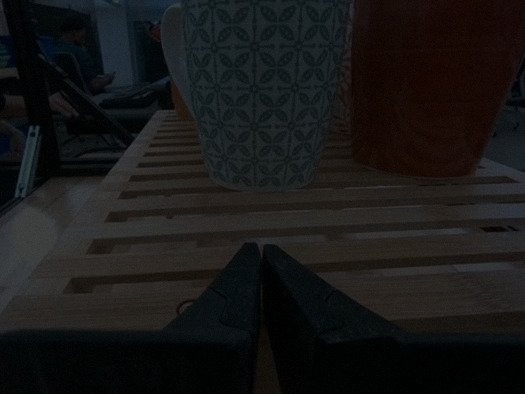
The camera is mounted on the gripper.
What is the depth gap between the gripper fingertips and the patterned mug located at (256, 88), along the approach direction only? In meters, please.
~0.071 m
